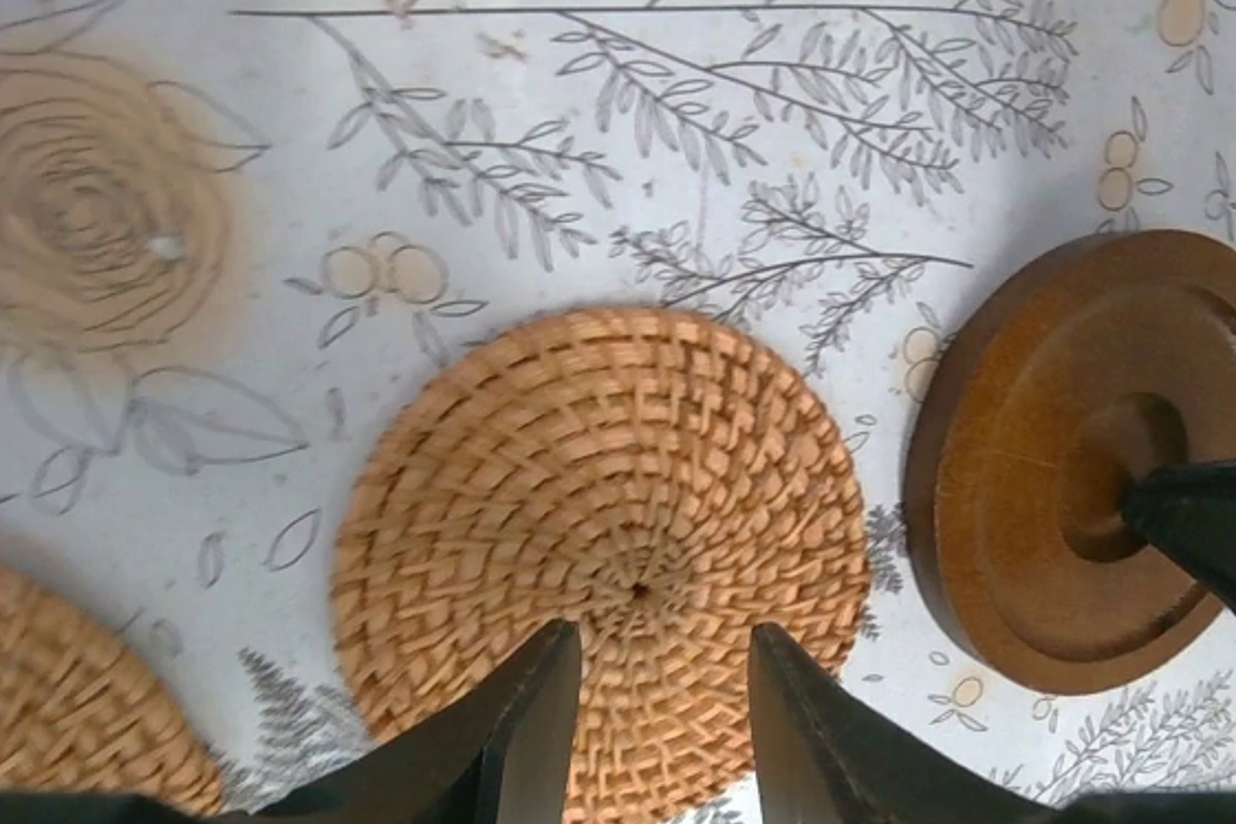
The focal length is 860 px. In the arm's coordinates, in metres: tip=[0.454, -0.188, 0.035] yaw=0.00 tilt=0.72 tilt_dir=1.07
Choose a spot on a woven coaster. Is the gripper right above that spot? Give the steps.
Woven coaster: pixel (629, 474)
Spot straight below the gripper: (625, 606)
Offset right in the image ≈ 0.001 m
Offset up in the image ≈ 0.026 m
Image right, in the arm's axes = (cos(yaw), sin(yaw)) = (cos(0.00), sin(0.00)) = (1.000, 0.000)
Image up, in the arm's axes = (-sin(yaw), cos(yaw)) = (0.000, 1.000)
Move = offset right × image right + offset up × image up = 0.001 × (1.000, 0.000) + 0.026 × (0.000, 1.000) = (0.001, 0.026) m
Goal = tip + move = (0.454, -0.188) + (0.001, 0.026) = (0.455, -0.162) m
Distance to move = √(0.001² + 0.026²) = 0.026 m
Lined up (within 0.02 m)? 0.026 ≥ 0.02, so no
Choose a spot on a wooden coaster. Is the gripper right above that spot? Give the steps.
Wooden coaster: pixel (1129, 355)
Spot straight below the gripper: (625, 606)
Offset right in the image ≈ 0.116 m
Offset up in the image ≈ 0.045 m
Image right, in the arm's axes = (cos(yaw), sin(yaw)) = (cos(0.00), sin(0.00)) = (1.000, 0.000)
Image up, in the arm's axes = (-sin(yaw), cos(yaw)) = (0.000, 1.000)
Move = offset right × image right + offset up × image up = 0.116 × (1.000, 0.000) + 0.045 × (0.000, 1.000) = (0.116, 0.045) m
Goal = tip + move = (0.454, -0.188) + (0.116, 0.045) = (0.570, -0.143) m
Distance to move = √(0.116² + 0.045²) = 0.124 m
Lined up (within 0.02 m)? 0.124 ≥ 0.02, so no
